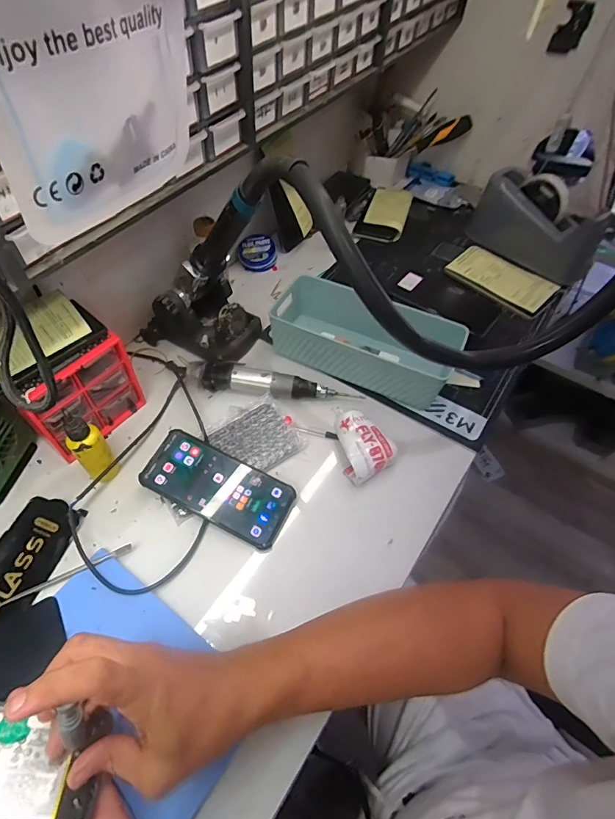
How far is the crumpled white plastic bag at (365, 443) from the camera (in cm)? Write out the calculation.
Edge pixels: (338, 414), (388, 466)
Physical span ≈ 8.7 cm
Apparent span = √((388 − 338)² + (466 − 414)²) = 72 px
Focal length ≈ 420 px
Depth = focal length × physical span ÷ apparent span = 420 × 8.7 ÷ 72 = 50.7 cm
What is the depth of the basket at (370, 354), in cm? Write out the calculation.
Edge pixels: (273, 306), (450, 373)
Physical span ≈ 25.6 cm
Apparent span = √((450 − 273)² + (373 − 306)²) = 189 px
Depth = focal length × physical span ÷ apparent span = 420 × 25.6 ÷ 189 = 56.9 cm
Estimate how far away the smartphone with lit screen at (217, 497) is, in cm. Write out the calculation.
Edge pixels: (153, 455), (284, 524)
Physical span ≈ 16.6 cm
Apparent span = √((284 − 153)² + (524 − 455)²) = 148 px
Depth = focal length × physical span ÷ apparent span = 420 × 16.6 ÷ 148 = 47.1 cm
